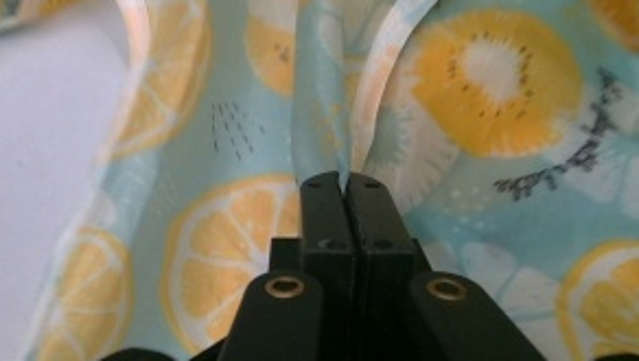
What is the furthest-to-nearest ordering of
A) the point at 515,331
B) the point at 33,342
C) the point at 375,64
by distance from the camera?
the point at 375,64, the point at 33,342, the point at 515,331

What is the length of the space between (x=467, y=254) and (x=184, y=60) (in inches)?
2.97

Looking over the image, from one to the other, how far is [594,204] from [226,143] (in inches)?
3.08

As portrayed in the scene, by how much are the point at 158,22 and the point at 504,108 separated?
8.4 cm

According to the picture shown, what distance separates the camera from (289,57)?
5.02 inches

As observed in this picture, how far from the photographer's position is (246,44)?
12.4cm

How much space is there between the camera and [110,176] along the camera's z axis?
96mm

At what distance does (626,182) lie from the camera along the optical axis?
0.10 metres

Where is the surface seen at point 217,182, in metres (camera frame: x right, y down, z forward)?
(-0.023, 0.000, 0.106)

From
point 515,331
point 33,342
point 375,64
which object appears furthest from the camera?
point 375,64

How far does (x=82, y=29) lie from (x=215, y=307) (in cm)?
10.9

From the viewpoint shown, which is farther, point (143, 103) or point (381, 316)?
point (143, 103)

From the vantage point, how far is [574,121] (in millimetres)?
106

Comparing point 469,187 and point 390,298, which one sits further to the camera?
point 469,187

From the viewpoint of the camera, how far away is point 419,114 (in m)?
0.11

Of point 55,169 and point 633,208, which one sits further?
point 55,169

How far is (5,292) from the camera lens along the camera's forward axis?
0.11 m

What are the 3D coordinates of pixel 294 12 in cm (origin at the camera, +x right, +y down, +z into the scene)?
(-0.7, -4.8, 13.4)

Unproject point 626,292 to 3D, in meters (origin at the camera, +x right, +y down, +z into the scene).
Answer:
(0.056, 0.021, 0.091)

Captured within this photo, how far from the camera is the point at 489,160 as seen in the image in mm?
105

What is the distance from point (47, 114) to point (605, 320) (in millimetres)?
147

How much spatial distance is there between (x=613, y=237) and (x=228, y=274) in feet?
0.25

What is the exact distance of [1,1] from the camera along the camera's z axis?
0.481 feet
